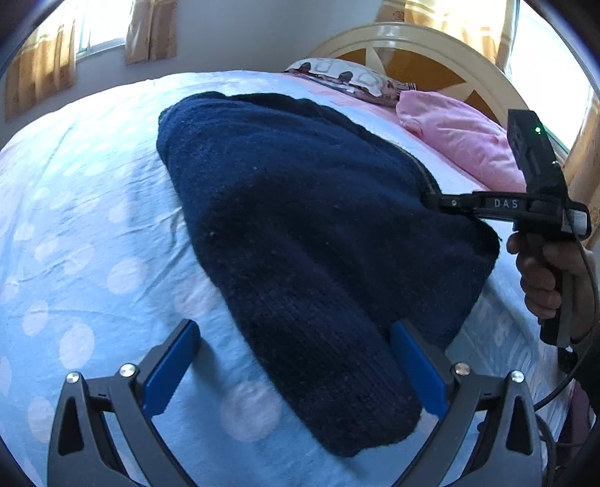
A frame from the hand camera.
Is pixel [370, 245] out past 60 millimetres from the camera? yes
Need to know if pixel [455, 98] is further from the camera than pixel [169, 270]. yes
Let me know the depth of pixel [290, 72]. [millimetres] approximately 957 millimetres
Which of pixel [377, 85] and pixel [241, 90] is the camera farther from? pixel [377, 85]
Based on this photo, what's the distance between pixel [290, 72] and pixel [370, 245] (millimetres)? approximately 1295 millimetres
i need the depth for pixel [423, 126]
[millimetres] approximately 478 millimetres
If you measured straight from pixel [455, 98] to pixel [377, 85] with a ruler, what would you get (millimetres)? approximately 396 millimetres
